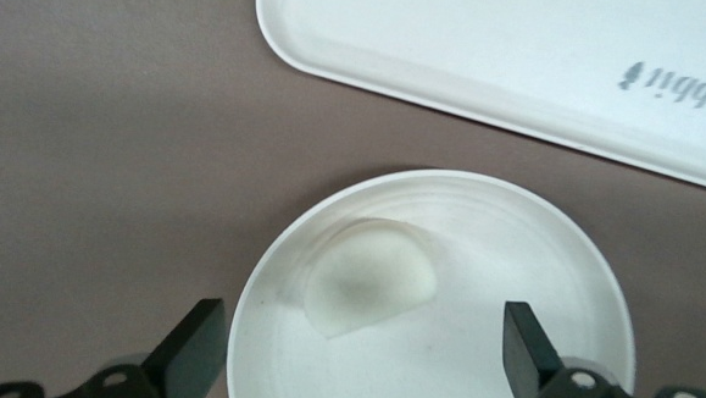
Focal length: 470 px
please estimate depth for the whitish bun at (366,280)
22.8 cm.

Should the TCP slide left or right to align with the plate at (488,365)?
Right.

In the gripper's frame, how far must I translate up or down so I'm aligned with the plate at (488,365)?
Down 5.7 cm.

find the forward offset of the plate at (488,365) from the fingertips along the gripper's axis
7.8 cm.

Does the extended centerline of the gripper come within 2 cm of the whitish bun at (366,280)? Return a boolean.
True

